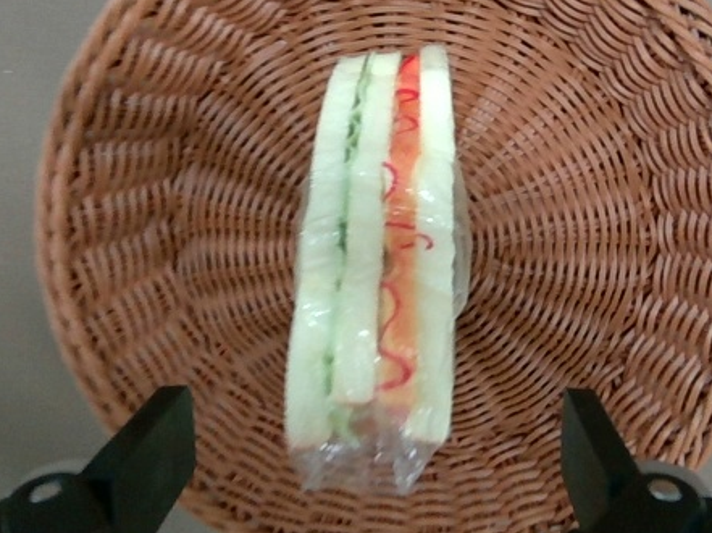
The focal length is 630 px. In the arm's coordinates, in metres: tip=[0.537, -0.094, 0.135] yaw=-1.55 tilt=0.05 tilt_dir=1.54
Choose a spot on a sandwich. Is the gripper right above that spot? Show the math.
Sandwich: pixel (376, 262)
Going straight down, the gripper lands at: (388, 375)
Error right in the image ≈ -0.004 m
Error up in the image ≈ 0.027 m
Image right, in the arm's axes = (cos(yaw), sin(yaw)) = (cos(-1.55), sin(-1.55)) = (0.021, -1.000)
Image up, in the arm's axes = (-sin(yaw), cos(yaw)) = (1.000, 0.021)
Move = error right × image right + error up × image up = -0.004 × (0.021, -1.000) + 0.027 × (1.000, 0.021) = (0.027, 0.005) m
New position = tip + move = (0.537, -0.094) + (0.027, 0.005) = (0.564, -0.089) m
Length of the move = √(0.027² + 0.005²) = 0.027 m
Lined up (within 0.02 m)? 0.027 ≥ 0.02, so no
